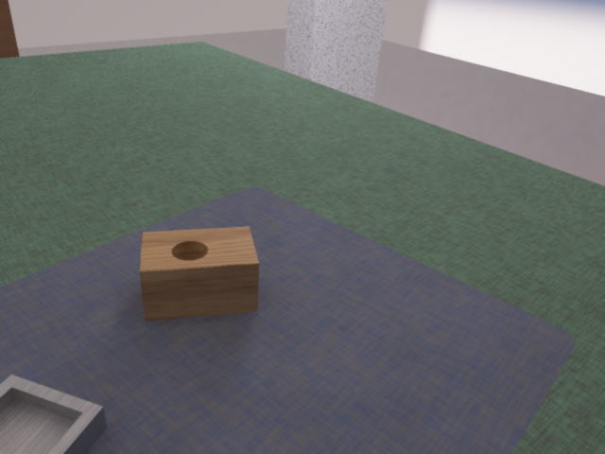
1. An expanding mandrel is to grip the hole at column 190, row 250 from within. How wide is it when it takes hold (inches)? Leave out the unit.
1.0
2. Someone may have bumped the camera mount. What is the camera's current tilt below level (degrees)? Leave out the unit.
30
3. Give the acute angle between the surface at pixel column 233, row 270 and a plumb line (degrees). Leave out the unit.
0
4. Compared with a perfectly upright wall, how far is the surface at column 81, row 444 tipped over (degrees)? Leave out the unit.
0
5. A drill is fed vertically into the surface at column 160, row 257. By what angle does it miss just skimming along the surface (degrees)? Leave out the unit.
90
